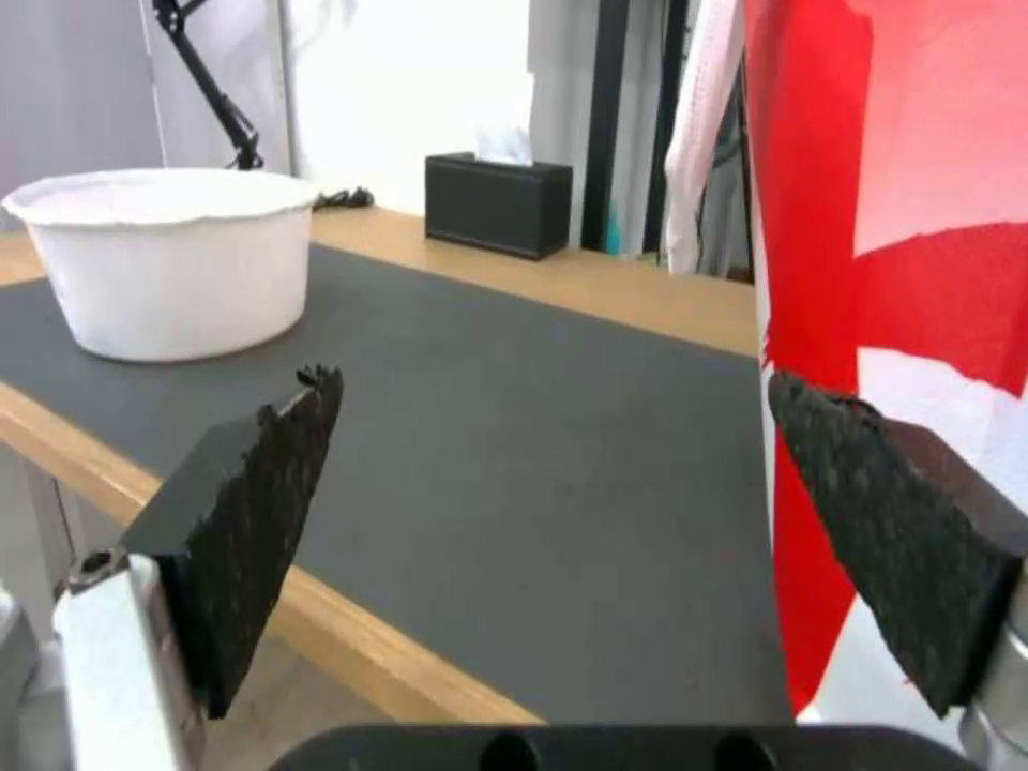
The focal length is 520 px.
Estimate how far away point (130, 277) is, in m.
0.392
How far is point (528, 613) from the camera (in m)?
0.254
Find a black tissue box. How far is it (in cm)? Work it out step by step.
Location: (498, 203)
Edge pixels: (425, 196), (570, 215)
Span in the image = √((570 − 425)² + (215 − 196)²) = 146 px
True span ≈ 22.7 cm
Distance = focal length × true span ÷ span in the image = 520 × 22.7 ÷ 146 = 80.8 cm
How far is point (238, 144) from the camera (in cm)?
88.2
